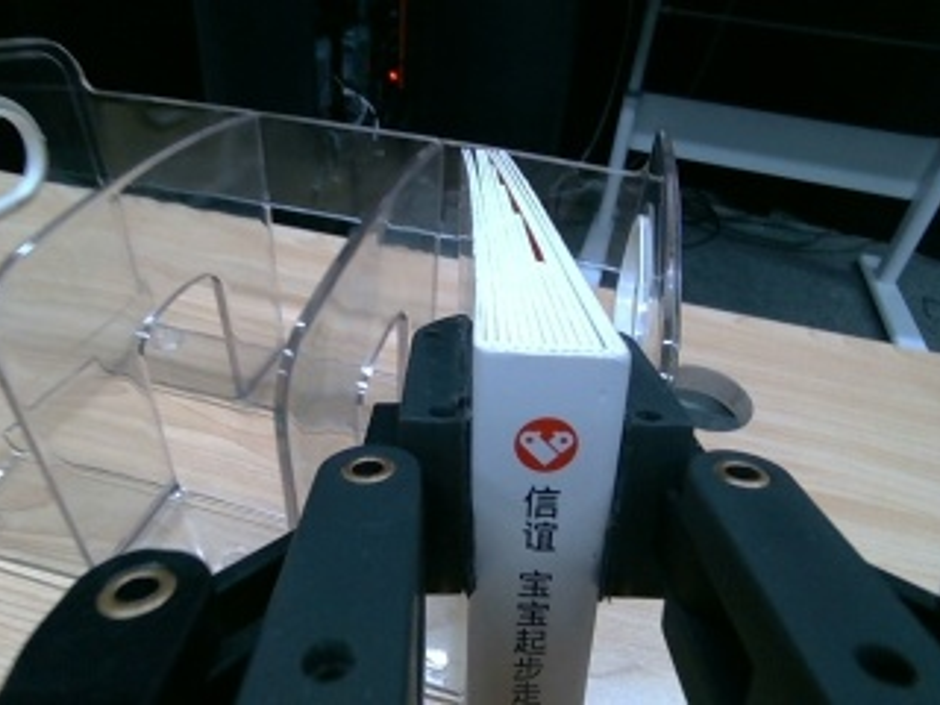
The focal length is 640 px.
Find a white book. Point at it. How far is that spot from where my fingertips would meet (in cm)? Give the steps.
Where the fingertips would meet: at (516, 389), depth ≈ 11.2 cm
White book: at (550, 359), depth ≈ 7.0 cm
Ahead = object depth - fingertip depth = 7.0 - 11.2 = -4.2 cm
Right of the fingertips ≈ 0.0 cm
Down from the fingertips ≈ -0.6 cm
Distance = √(ahead² + right² + down²) = √((-4.2)² + 0.0² + (-0.6)²) = 4.2 cm
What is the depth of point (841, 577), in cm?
5.7
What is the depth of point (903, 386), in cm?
34.1
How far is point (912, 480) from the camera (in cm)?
28.9
